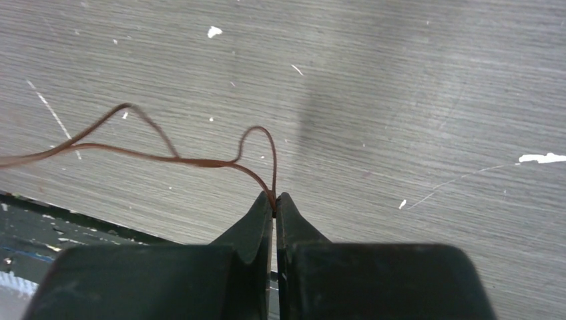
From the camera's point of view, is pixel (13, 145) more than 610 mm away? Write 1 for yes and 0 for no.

0

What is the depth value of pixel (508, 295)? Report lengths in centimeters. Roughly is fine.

22 cm

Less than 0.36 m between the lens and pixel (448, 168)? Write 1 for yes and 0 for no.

1

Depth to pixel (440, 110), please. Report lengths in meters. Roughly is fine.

0.19 m

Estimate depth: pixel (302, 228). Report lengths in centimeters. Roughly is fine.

9 cm

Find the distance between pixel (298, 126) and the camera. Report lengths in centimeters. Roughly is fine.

21 cm

